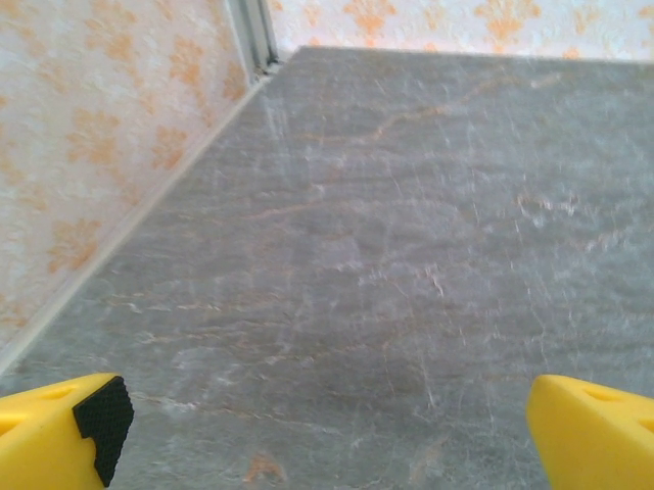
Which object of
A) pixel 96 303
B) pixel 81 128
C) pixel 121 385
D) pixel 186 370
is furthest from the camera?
pixel 81 128

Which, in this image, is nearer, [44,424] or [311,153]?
[44,424]

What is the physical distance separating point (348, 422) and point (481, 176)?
20.3 centimetres

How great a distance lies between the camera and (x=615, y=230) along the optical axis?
25.1 cm

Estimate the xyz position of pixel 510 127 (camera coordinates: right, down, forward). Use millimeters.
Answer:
(158, -100, 335)

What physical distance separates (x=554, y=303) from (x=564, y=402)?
165 millimetres

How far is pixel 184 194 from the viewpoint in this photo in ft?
1.087

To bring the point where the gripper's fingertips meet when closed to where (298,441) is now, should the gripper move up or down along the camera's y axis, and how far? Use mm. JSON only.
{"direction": "down", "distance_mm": 60}

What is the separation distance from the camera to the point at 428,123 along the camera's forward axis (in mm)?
353

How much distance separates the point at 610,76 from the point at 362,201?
10.78 inches

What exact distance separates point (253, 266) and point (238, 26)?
352 millimetres

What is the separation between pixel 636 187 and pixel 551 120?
0.091 m

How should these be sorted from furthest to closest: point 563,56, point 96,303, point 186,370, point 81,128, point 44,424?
1. point 563,56
2. point 81,128
3. point 96,303
4. point 186,370
5. point 44,424

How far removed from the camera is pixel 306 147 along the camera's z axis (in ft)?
1.156

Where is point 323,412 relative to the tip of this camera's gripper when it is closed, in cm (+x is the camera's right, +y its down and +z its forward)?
(0.0, 4.9, 10.8)

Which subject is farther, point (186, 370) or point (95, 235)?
point (95, 235)

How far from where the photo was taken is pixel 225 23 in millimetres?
466

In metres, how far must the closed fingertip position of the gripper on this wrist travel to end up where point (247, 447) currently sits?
0.126

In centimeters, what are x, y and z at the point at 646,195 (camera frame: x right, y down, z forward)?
(21.7, -3.4, 26.7)

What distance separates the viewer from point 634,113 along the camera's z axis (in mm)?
325

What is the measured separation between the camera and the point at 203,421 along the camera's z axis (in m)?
0.207

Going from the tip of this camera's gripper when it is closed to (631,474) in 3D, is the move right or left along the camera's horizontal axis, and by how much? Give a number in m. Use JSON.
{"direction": "right", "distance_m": 0.049}

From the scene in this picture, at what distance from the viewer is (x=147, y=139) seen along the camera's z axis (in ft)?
1.303

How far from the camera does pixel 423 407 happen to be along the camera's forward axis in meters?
0.197

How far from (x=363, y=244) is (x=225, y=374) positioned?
119 millimetres

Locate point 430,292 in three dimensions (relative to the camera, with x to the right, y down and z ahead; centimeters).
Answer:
(6.5, 2.8, 24.0)

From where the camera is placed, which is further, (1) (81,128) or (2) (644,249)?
(1) (81,128)
